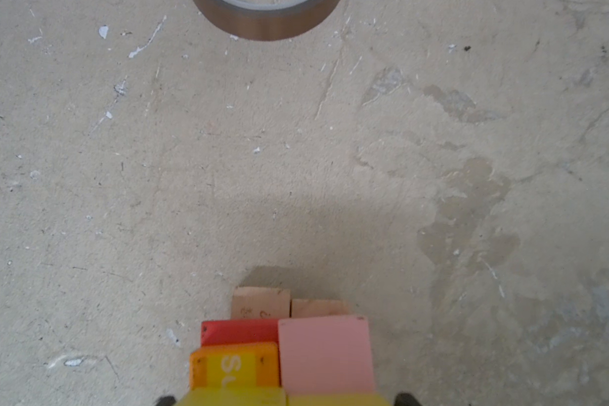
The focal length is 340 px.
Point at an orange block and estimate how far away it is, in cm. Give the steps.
Pixel: (237, 365)
Opposite edges: (189, 367), (278, 364)
Apparent span = sqrt((278 - 189)^2 + (367 - 364)^2) = 89 px
True span: about 2.8 cm
Distance = focal length * true span / apparent span = 340 * 2.8 / 89 = 10.7 cm
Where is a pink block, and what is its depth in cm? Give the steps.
Pixel: (326, 359)
Opposite edges: (280, 357), (370, 353)
Apparent span = sqrt((370 - 280)^2 + (357 - 353)^2) = 90 px
True span: about 2.9 cm
Distance = focal length * true span / apparent span = 340 * 2.9 / 90 = 11.0 cm
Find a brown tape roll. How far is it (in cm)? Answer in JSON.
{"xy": [253, 21], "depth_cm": 17.4}
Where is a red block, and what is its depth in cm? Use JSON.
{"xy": [223, 332], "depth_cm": 12.0}
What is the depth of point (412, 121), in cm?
17.4
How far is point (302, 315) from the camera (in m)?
0.138
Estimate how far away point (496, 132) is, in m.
0.173
